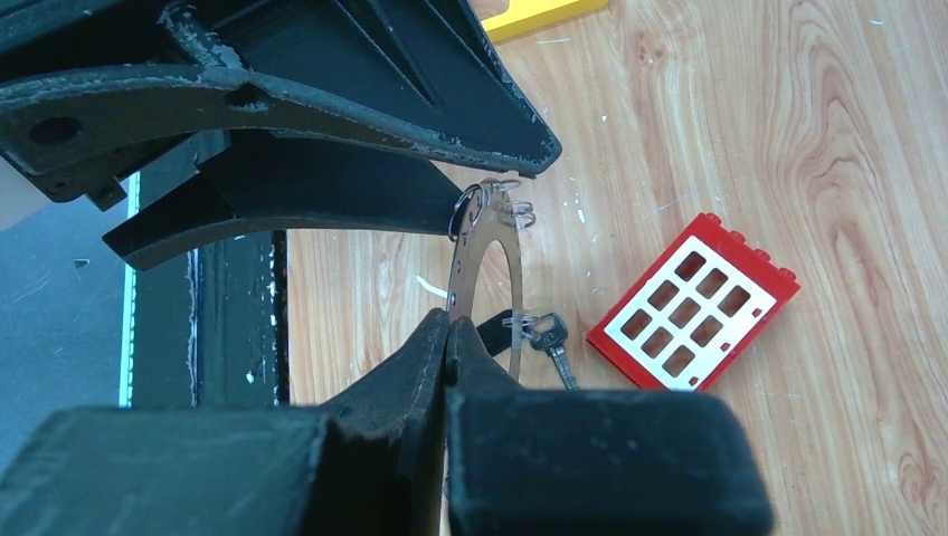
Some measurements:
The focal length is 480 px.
(1) left or right to line up w/ the black-headed key at (549, 333)?
Solution: right
(2) Looking down the gripper's axis, how far ahead of the tips is the black-headed key at (549, 333) (centimetres)? Round it. Leave out the unit.
Solution: 8
